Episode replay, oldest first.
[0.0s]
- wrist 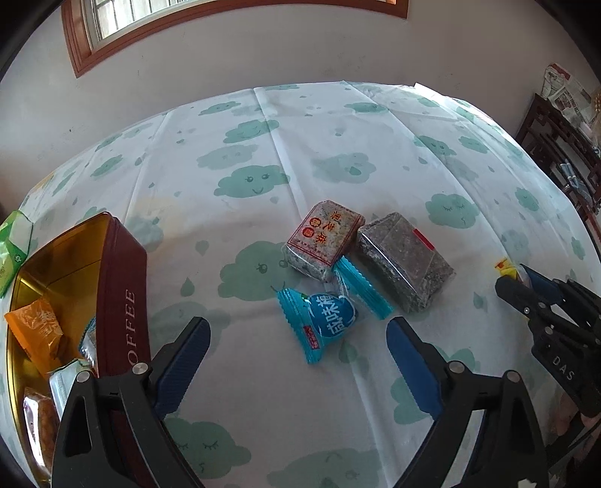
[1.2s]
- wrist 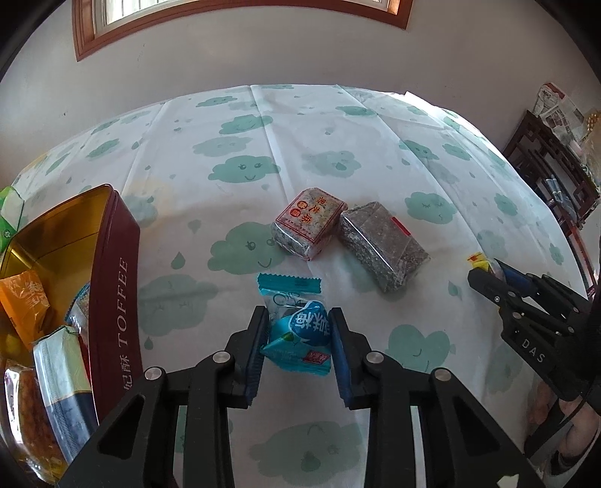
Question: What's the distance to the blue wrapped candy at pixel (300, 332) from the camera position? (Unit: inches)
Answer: 3.8

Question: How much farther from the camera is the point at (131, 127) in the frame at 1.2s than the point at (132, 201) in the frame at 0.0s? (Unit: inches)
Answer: 2.7

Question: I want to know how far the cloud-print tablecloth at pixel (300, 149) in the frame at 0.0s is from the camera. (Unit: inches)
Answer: 8.8

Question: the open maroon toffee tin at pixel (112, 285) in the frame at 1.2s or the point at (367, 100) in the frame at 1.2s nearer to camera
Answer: open maroon toffee tin at pixel (112, 285) in the frame at 1.2s

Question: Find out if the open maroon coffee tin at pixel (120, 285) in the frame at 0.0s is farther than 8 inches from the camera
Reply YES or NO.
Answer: NO

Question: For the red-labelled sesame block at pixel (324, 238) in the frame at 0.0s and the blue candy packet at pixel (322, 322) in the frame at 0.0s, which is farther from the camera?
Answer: red-labelled sesame block

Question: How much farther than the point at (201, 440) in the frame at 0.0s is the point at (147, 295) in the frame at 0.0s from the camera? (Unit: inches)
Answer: 1.9

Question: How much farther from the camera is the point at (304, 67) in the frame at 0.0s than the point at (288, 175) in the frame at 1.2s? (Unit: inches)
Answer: 22.3

